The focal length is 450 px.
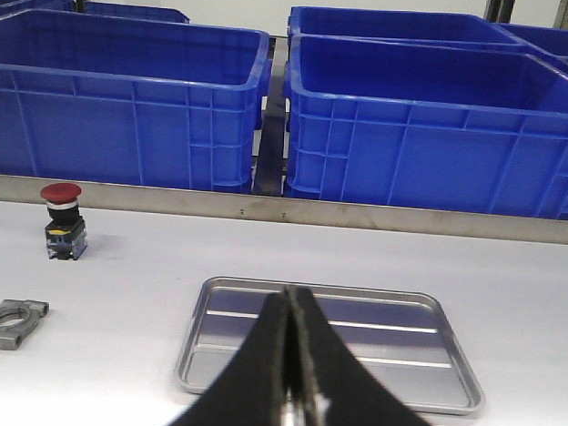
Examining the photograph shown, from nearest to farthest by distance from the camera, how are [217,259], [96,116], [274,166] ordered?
[217,259], [96,116], [274,166]

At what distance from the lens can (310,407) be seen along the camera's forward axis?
69 millimetres

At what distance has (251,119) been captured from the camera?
0.572 metres

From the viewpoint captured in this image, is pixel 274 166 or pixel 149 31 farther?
pixel 149 31

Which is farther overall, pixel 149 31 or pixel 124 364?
pixel 149 31

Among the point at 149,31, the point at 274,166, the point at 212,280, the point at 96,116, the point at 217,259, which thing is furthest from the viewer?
the point at 149,31

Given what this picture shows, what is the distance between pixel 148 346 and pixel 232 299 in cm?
9.2

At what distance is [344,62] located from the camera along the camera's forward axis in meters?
0.807

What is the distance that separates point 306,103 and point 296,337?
46.9 centimetres

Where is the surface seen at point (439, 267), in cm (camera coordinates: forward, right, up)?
(53.3, 18.3, -6.4)

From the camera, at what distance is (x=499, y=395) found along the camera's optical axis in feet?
1.196

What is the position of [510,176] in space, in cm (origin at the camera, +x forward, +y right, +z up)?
(57.2, 28.6, 4.7)

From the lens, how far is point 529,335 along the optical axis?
43.4 cm

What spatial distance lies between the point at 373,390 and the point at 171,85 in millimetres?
505

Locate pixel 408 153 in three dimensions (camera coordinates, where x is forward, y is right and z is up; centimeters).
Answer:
(56.1, 15.5, 7.5)

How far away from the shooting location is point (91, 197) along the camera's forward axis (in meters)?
0.598

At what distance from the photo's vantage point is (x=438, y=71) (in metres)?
0.810

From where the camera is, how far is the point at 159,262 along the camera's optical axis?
1.623 ft

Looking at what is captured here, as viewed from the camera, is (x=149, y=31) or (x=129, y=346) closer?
(x=129, y=346)

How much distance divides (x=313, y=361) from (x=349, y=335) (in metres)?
0.343

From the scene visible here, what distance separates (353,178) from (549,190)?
0.247 m

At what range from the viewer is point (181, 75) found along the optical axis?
0.815 meters

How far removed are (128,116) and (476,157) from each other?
1.414ft
